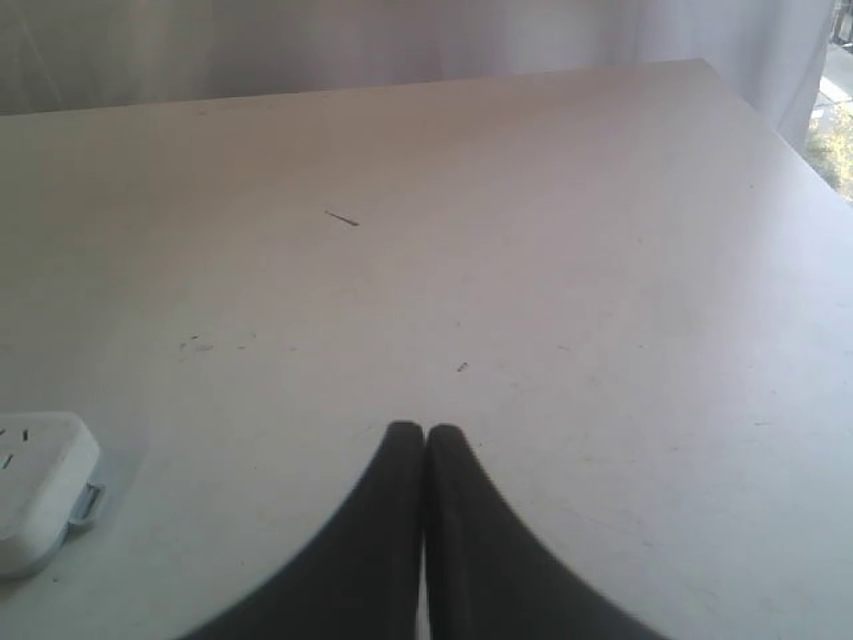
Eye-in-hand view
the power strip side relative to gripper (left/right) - Left.
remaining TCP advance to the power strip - 13 cm.
